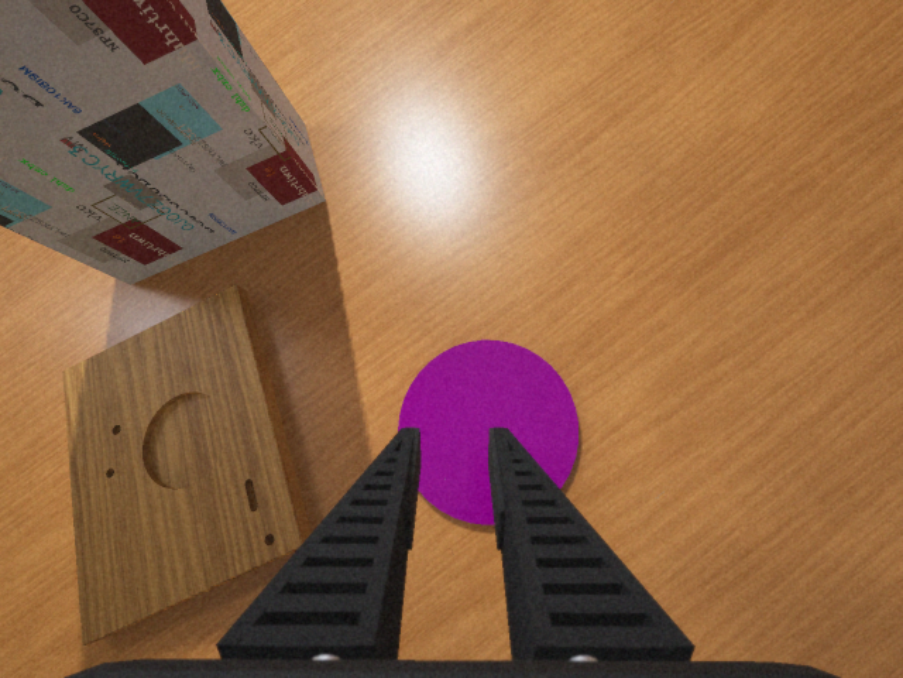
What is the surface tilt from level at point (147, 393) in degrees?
0
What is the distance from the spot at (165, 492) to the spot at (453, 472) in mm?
151
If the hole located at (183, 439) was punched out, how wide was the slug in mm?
51
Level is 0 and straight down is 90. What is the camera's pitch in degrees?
69
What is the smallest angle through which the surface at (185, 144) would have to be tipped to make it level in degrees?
90
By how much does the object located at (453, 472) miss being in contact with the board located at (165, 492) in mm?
56
